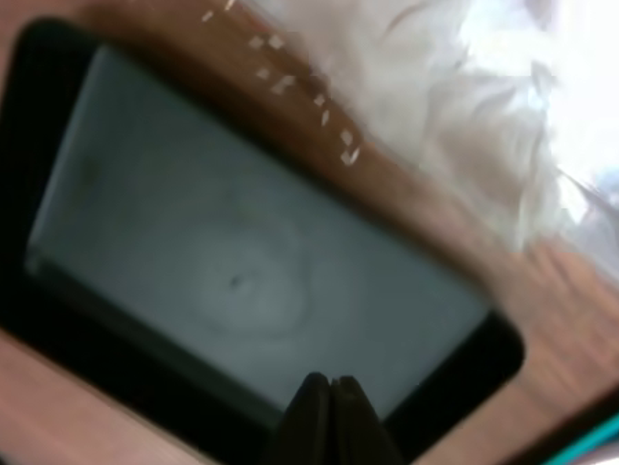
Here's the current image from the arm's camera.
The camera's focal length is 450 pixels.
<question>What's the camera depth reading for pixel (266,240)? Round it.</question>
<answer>Somewhere near 0.25 m.</answer>
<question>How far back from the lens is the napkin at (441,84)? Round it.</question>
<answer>I'd estimate 0.20 m.</answer>
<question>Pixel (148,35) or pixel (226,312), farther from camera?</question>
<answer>Pixel (226,312) sits farther back.</answer>
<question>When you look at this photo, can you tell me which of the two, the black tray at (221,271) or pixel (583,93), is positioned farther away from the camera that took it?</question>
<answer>The black tray at (221,271), I'd say.</answer>
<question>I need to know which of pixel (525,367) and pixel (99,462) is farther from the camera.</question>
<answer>Pixel (99,462) is further away.</answer>
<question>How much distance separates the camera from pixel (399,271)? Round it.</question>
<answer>Roughly 0.24 m.</answer>
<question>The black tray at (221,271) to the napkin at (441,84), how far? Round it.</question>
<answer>0.16 m</answer>
